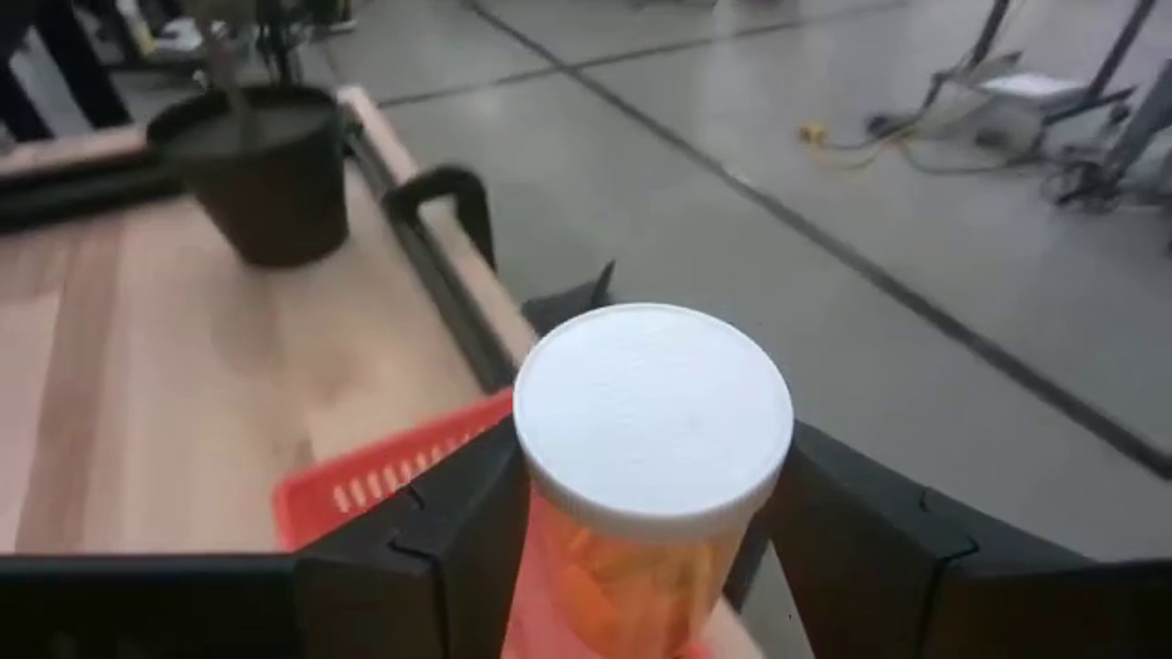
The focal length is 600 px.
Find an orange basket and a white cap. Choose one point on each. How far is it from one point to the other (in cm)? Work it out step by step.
Orange basket: at (332, 491), depth ≈ 23.8 cm
White cap: at (652, 409), depth ≈ 9.0 cm
Gap across the image ≈ 12.4 cm
Depth gap = 23.8 - 9.0 = 14.8 cm
Straight-line distance = sqrt(gap across the image^2 + depth gap^2) = sqrt(12.4^2 + 14.8^2) = 19.3 cm
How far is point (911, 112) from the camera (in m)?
2.594
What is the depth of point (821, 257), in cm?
185.7
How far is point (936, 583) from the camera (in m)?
0.058
